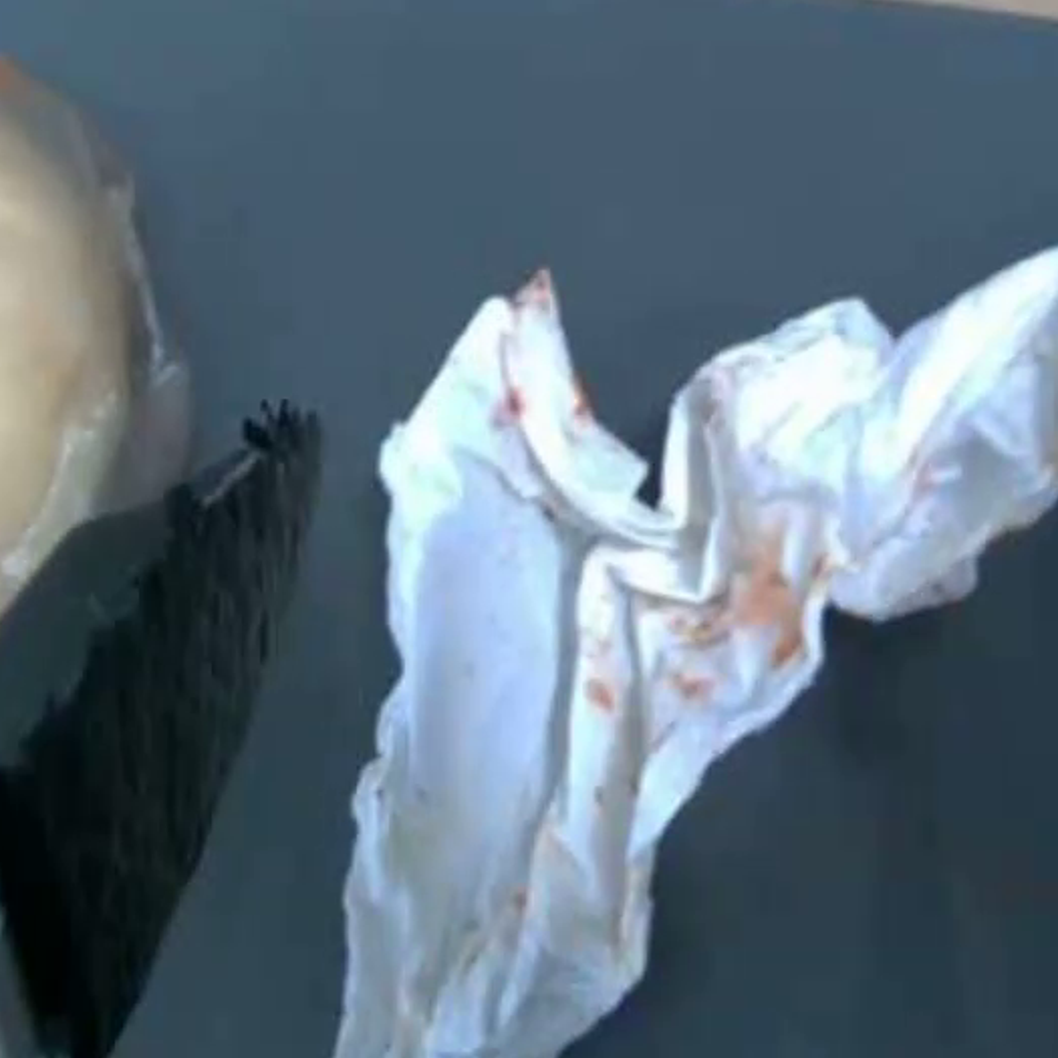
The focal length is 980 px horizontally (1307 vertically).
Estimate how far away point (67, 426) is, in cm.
14.2
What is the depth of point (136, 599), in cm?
8.5
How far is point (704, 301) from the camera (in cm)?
19.0
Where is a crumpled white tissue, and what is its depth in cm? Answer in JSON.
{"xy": [690, 587], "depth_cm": 13.7}
